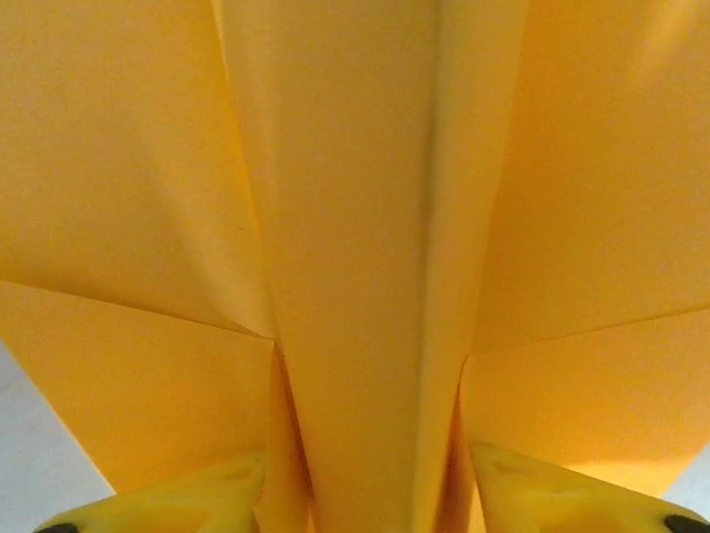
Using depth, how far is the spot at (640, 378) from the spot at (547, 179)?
4.0 centimetres
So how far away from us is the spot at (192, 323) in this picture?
8.6 centimetres
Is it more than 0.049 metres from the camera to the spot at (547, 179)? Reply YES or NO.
YES
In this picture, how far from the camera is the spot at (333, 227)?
7.5 centimetres
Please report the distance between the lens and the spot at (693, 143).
8.6 centimetres
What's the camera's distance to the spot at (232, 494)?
7.1 centimetres
